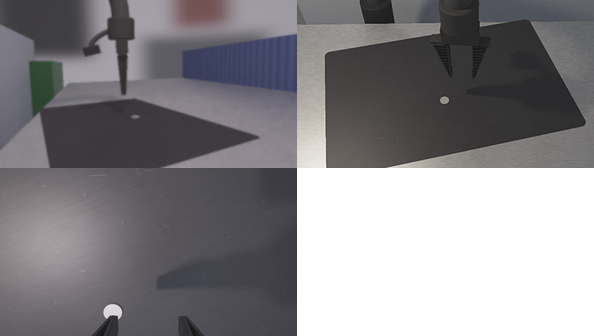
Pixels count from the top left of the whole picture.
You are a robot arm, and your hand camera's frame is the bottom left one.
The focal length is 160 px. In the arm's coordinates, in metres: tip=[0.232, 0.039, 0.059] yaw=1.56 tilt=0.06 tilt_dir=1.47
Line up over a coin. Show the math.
Coin: pixel (113, 310)
Spot straight below the gripper: (145, 287)
Error right in the image ~ -0.037 m
Error up in the image ~ -0.026 m
Image right, in the arm's axes = (cos(yaw), sin(yaw)) = (cos(1.56), sin(1.56)) = (0.011, 1.000)
Image up, in the arm's axes = (-sin(yaw), cos(yaw)) = (-1.000, 0.011)
Move = error right * image right + error up * image up = -0.037 * (0.011, 1.000) + (-0.026) * (-1.000, 0.011) = (0.026, -0.037) m
New position = tip + move = (0.232, 0.039) + (0.026, -0.037) = (0.258, 0.002) m
Length of the move = sqrt(0.026**2 + (-0.037)**2) = 0.045 m
Already lined up (within 0.02 m)? 0.045 >= 0.02, so no
